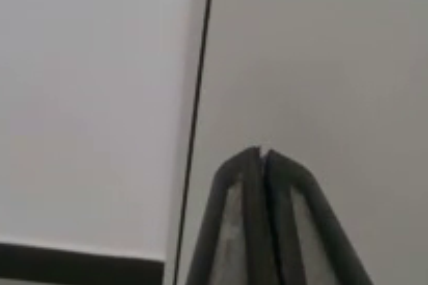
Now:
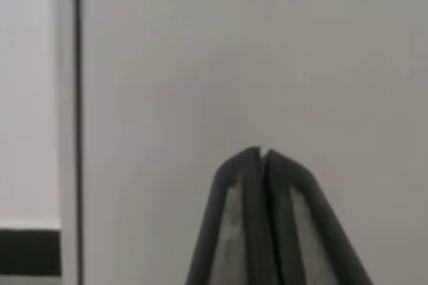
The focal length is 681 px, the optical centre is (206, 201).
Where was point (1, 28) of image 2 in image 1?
[125, 120]
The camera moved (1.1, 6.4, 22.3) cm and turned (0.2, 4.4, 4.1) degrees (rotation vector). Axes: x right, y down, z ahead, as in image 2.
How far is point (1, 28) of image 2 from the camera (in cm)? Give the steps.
Same point in image 1: (125, 120)
Lens distortion: small
Without the rotation = (125, 120) rotated by (-0.2, -4.4, -4.1) degrees = (66, 129)
Shift in y = 129 - 28 = 101 px
Pixels from centre = 129 - 201 = -72 px
Depth = (focal length × move down - pixels from centre × move ahead) / shift = (681 × 6.4 - (-72) × 22.3) / 101 = (4358.4 - (-1605.6)) / 101 = 5964 / 101 = 59.0 cm
